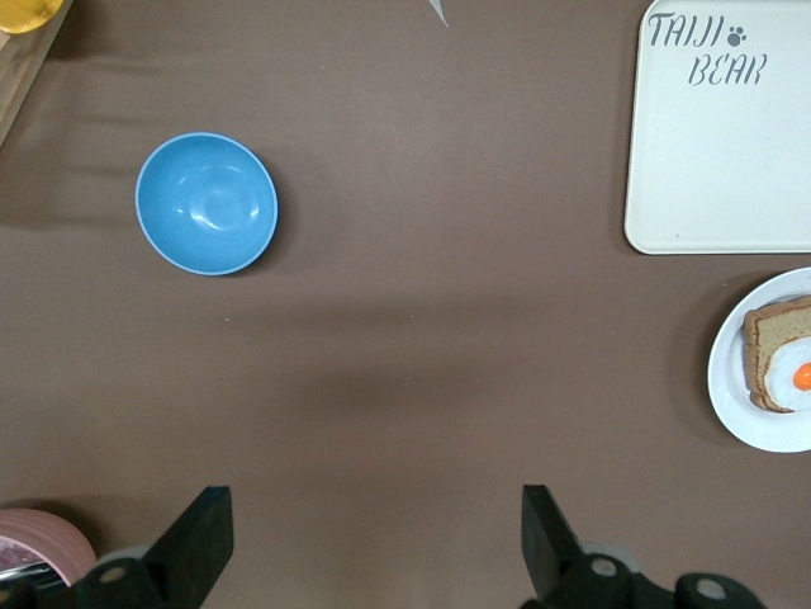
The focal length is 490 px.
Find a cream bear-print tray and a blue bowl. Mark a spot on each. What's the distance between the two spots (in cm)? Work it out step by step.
Cream bear-print tray: at (719, 168), depth ~ 53.2 cm
Blue bowl: at (207, 206), depth ~ 50.8 cm
Gap across the image ~ 55.1 cm
Depth gap = 53.2 - 50.8 = 2.4 cm
Straight-line distance = sqrt(gap across the image**2 + depth gap**2) = sqrt(55.1**2 + 2.4**2) = 55.2 cm
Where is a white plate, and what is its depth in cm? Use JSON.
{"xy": [776, 432], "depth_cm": 58.4}
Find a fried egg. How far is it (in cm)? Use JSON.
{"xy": [790, 364], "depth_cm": 55.1}
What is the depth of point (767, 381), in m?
0.55
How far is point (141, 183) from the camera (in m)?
0.46
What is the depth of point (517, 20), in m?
0.49
